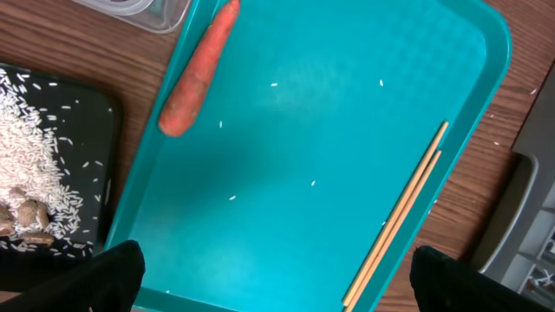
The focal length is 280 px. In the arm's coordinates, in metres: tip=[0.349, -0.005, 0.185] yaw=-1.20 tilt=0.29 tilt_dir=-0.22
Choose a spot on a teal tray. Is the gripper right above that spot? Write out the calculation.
Teal tray: pixel (263, 251)
Going straight down, the gripper lands at: (245, 150)
Gap right in the image ≈ 0.018 m
Gap up in the image ≈ -0.113 m
Image right, in the arm's axes = (cos(yaw), sin(yaw)) = (cos(-1.20), sin(-1.20)) = (0.362, -0.932)
Image up, in the arm's axes = (-sin(yaw), cos(yaw)) = (0.932, 0.362)
Move = gap right × image right + gap up × image up = 0.018 × (0.362, -0.932) + (-0.113) × (0.932, 0.362) = (-0.099, -0.058) m
Target = tip + move = (0.349, -0.005) + (-0.099, -0.058) = (0.250, -0.063) m
Length of the move = √((-0.099)² + (-0.058)²) = 0.115 m
Lined up (within 0.02 m)? 0.115 ≥ 0.02, so no
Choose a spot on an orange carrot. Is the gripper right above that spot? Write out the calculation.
Orange carrot: pixel (182, 108)
Going straight down, the gripper lands at: (245, 150)
Gap right in the image ≈ -0.053 m
Gap up in the image ≈ 0.041 m
Image right, in the arm's axes = (cos(yaw), sin(yaw)) = (cos(-1.20), sin(-1.20)) = (0.362, -0.932)
Image up, in the arm's axes = (-sin(yaw), cos(yaw)) = (0.932, 0.362)
Move = gap right × image right + gap up × image up = -0.053 × (0.362, -0.932) + 0.041 × (0.932, 0.362) = (0.019, 0.064) m
Target = tip + move = (0.349, -0.005) + (0.019, 0.064) = (0.368, 0.059) m
Length of the move = √(0.019² + 0.064²) = 0.067 m
Lined up (within 0.02 m)? 0.067 ≥ 0.02, so no
